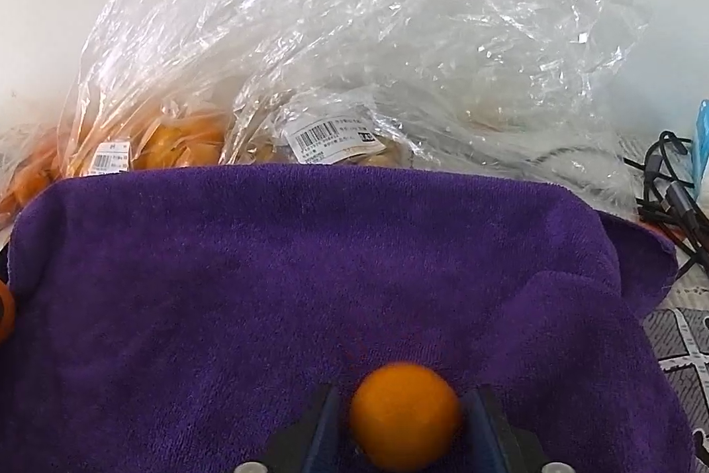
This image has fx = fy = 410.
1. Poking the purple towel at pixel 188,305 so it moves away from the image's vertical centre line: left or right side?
right
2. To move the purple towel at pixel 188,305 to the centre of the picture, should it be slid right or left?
right
